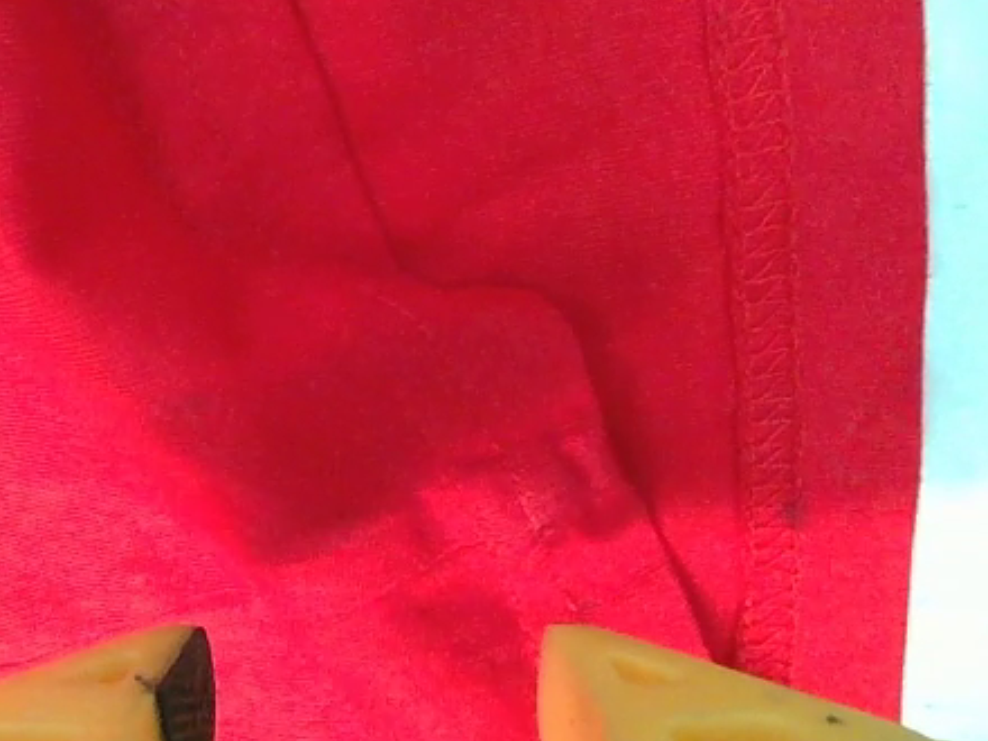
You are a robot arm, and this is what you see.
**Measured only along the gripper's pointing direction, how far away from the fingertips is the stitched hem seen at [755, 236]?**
0.022 metres.

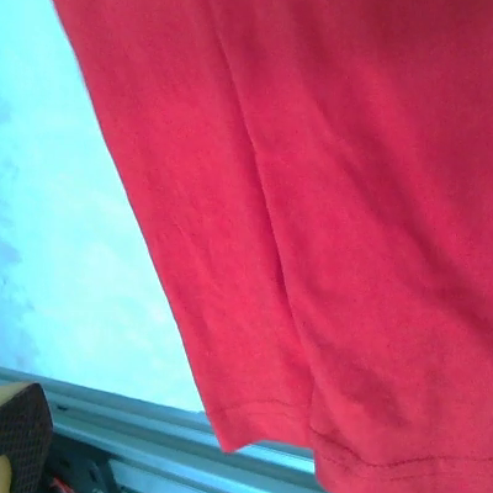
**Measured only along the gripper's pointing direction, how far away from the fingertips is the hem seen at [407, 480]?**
0.051 metres.

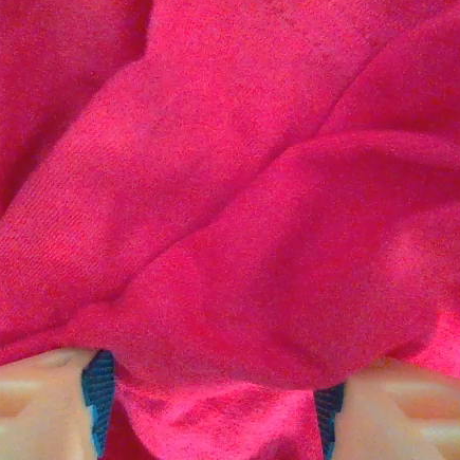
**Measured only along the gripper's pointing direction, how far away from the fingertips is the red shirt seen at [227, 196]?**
0.009 metres.

